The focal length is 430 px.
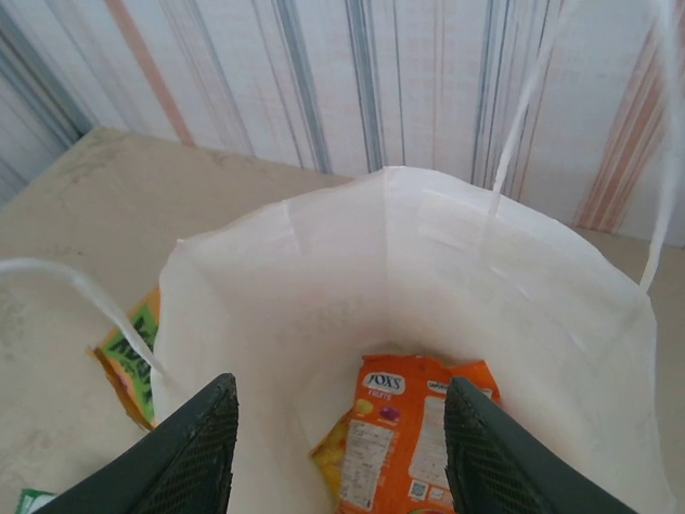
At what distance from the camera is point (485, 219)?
22.9cm

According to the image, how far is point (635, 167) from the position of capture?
409mm

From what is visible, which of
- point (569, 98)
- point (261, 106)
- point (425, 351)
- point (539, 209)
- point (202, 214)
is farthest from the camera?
point (202, 214)

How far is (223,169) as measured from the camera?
26.23 inches

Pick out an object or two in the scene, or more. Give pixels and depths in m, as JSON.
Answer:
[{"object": "striped wall", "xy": [374, 84], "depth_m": 0.468}]

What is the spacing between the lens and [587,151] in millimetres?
419

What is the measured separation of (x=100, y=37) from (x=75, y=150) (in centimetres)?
25.1

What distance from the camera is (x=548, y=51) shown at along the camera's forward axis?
0.36 meters

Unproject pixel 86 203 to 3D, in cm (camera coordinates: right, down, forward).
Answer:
(-41.2, -8.6, 67.6)

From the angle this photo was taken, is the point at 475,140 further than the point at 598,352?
Yes

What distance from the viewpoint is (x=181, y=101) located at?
2.105ft

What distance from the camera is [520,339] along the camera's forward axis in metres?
0.25

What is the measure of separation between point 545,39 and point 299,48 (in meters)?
0.25

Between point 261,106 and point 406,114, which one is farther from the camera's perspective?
point 261,106

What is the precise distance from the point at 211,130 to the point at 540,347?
23.12 inches

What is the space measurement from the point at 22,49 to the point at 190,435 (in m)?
0.90

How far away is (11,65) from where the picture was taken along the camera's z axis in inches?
28.11

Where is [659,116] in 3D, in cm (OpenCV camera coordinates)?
(27.3, -12.1, 36.5)
